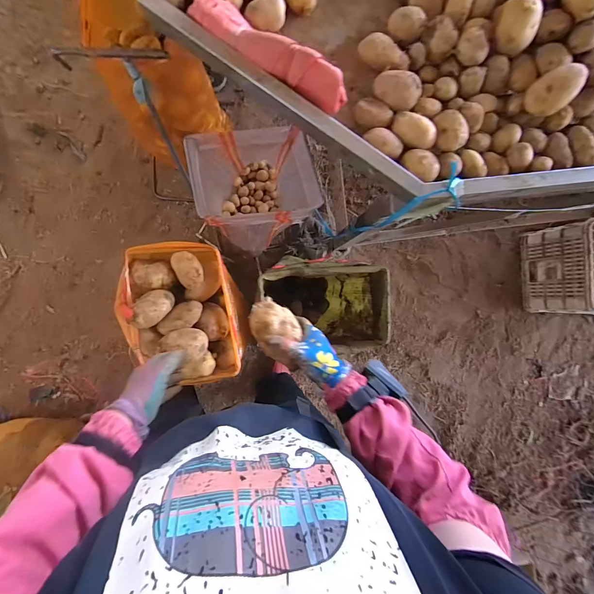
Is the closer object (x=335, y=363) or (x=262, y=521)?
(x=262, y=521)

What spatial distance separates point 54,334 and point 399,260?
1507 millimetres

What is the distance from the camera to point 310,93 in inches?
21.30

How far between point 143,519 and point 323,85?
0.61 meters

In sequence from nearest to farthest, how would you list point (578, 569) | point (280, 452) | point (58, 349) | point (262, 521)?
1. point (262, 521)
2. point (280, 452)
3. point (58, 349)
4. point (578, 569)

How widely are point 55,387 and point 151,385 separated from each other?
1.09m

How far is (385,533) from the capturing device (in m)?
0.26

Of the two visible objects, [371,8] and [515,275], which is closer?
[371,8]

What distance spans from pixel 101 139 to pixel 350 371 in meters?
1.39

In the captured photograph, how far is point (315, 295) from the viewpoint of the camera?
131.5 centimetres

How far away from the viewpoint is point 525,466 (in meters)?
1.62

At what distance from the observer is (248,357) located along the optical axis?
4.529 feet

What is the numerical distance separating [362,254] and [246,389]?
2.575 ft

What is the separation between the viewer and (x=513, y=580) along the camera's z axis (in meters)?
0.27

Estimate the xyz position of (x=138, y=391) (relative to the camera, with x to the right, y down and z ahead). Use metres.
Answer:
(-0.234, 0.139, 0.465)

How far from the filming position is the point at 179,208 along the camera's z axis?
4.296 ft

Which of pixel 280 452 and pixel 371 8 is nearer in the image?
pixel 280 452

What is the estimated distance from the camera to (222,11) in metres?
0.51

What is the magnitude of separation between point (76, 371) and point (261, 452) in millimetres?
1280

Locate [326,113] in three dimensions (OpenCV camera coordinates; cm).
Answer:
(4.9, -31.4, 55.8)

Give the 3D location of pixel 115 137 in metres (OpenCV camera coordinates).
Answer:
(-0.741, -0.644, 1.277)

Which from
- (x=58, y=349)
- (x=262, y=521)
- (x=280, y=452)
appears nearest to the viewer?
(x=262, y=521)

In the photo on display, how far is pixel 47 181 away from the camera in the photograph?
1.24 metres
